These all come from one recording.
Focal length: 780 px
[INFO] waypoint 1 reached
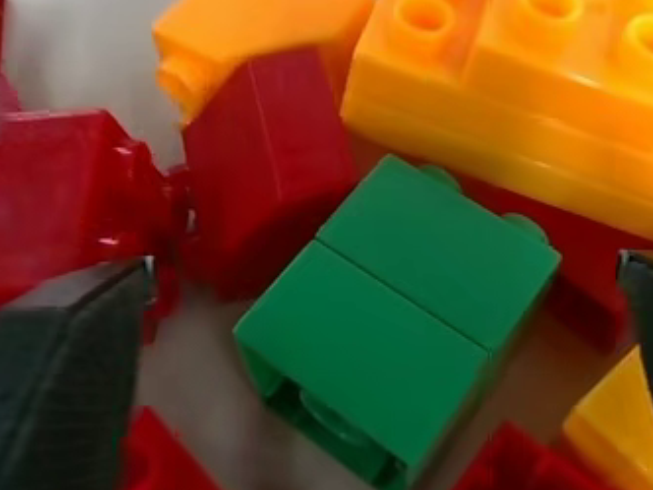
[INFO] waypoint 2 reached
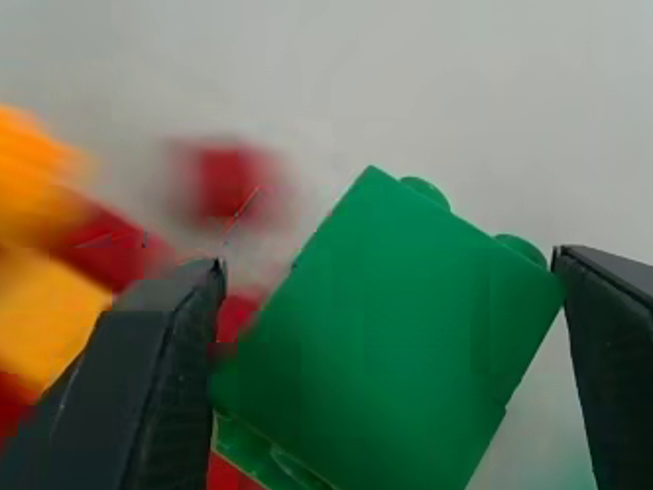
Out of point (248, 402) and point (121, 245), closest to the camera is point (248, 402).
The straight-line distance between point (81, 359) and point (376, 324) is 1.5 inches.
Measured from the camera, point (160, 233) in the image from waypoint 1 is 4.9 inches away.
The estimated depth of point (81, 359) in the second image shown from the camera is 2.8 inches.
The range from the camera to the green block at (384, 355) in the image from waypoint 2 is 3.7 inches.
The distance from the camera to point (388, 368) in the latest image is 3.7 inches.
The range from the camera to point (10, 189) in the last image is 7.8 inches.
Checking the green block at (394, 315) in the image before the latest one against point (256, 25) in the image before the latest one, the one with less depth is the green block at (394, 315) in the image before the latest one.
